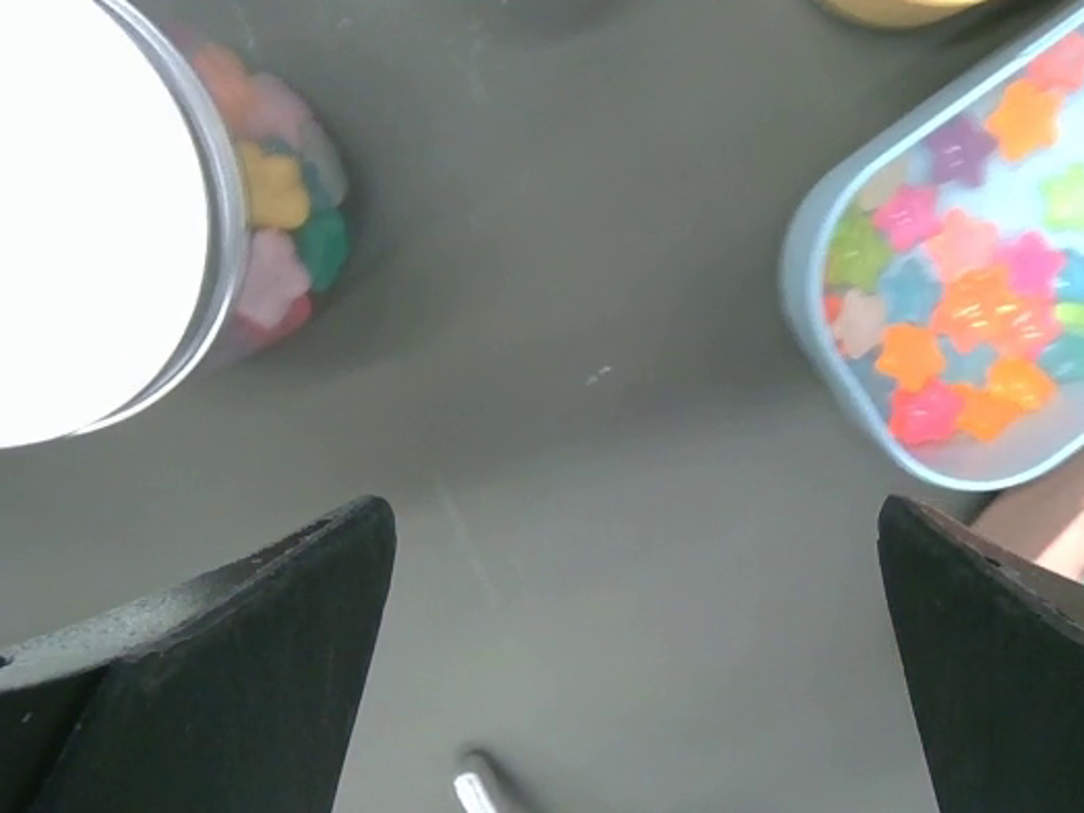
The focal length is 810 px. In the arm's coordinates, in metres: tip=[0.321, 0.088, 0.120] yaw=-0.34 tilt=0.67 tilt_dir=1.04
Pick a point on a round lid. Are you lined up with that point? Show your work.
Round lid: at (102, 214)
Where the gripper would land, going straight down: (589, 398)
Error right in the image ≈ -0.088 m
Error up in the image ≈ 0.055 m
Image right, in the arm's axes = (cos(yaw), sin(yaw)) = (cos(-0.34), sin(-0.34)) = (0.943, -0.333)
Image up, in the arm's axes = (-sin(yaw), cos(yaw)) = (0.333, 0.943)
Move = error right * image right + error up * image up = -0.088 * (0.943, -0.333) + 0.055 * (0.333, 0.943) = (-0.065, 0.081) m
New position = tip + move = (0.321, 0.088) + (-0.065, 0.081) = (0.256, 0.169) m
Distance to move = sqrt((-0.065)^2 + 0.081^2) = 0.104 m
Lined up (within 0.02 m)? 0.104 >= 0.02, so no
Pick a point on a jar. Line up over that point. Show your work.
Jar: at (170, 234)
Where the gripper would land, going straight down: (589, 398)
Error right in the image ≈ -0.078 m
Error up in the image ≈ 0.051 m
Image right, in the arm's axes = (cos(yaw), sin(yaw)) = (cos(-0.34), sin(-0.34)) = (0.943, -0.333)
Image up, in the arm's axes = (-sin(yaw), cos(yaw)) = (0.333, 0.943)
Move = error right * image right + error up * image up = -0.078 * (0.943, -0.333) + 0.051 * (0.333, 0.943) = (-0.057, 0.074) m
New position = tip + move = (0.321, 0.088) + (-0.057, 0.074) = (0.264, 0.162) m
Distance to move = sqrt((-0.057)^2 + 0.074^2) = 0.093 m
Lined up before moving (within 0.02 m)? 0.093 >= 0.02, so no
